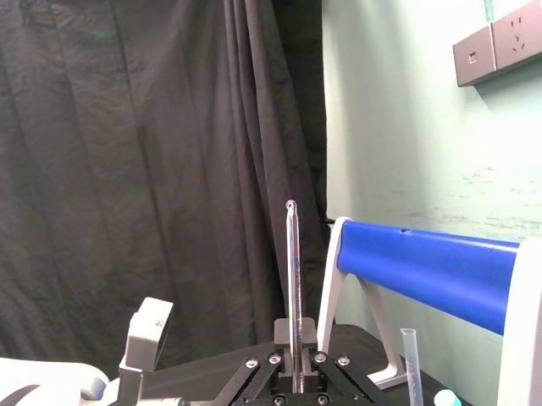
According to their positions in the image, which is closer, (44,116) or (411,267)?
(411,267)

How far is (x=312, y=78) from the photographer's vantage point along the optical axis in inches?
45.26

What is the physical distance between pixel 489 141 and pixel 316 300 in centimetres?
54.9

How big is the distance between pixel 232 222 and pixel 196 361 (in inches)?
19.97

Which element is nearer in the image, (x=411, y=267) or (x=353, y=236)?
(x=411, y=267)

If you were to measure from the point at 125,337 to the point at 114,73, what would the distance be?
0.912 meters

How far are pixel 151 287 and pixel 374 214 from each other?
804 mm

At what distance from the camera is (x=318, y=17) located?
1150mm

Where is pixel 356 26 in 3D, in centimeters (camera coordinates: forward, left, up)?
(102.6, -25.6, 56.5)

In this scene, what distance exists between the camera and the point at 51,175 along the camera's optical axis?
3.655 feet

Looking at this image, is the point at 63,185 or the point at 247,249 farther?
the point at 63,185

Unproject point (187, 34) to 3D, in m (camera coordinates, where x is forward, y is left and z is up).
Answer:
(1.121, 0.293, 0.591)

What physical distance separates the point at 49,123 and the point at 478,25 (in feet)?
4.070

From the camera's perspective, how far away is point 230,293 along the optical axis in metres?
1.136

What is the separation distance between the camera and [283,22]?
44.49 inches

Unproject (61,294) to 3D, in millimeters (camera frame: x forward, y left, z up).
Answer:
(1138, 733, -298)

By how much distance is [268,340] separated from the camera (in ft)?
3.240

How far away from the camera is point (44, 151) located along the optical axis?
1.108 meters

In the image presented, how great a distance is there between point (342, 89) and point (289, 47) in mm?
232

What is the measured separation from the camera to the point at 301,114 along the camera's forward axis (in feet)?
3.746

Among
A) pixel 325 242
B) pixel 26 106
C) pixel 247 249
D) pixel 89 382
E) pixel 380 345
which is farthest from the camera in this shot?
pixel 26 106

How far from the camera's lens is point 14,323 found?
1130 millimetres

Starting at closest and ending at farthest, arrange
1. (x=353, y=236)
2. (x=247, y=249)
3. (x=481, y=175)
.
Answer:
(x=353, y=236) → (x=481, y=175) → (x=247, y=249)
